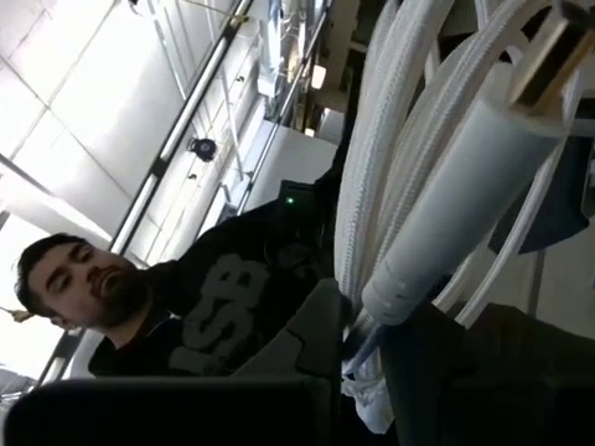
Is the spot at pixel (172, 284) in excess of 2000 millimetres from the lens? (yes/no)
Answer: No
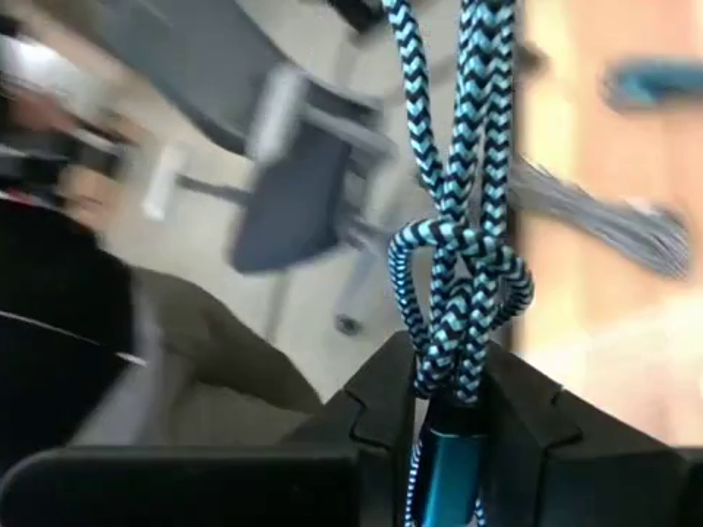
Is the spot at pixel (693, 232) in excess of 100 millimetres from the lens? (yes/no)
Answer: Yes
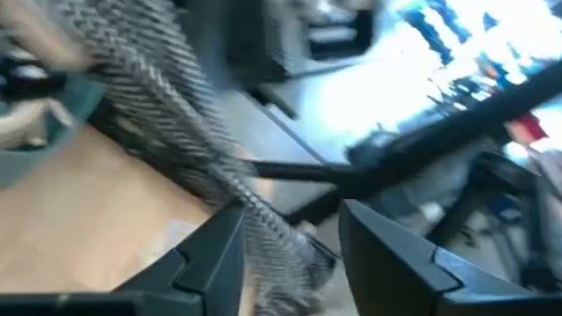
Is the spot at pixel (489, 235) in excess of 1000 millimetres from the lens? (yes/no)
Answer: Yes
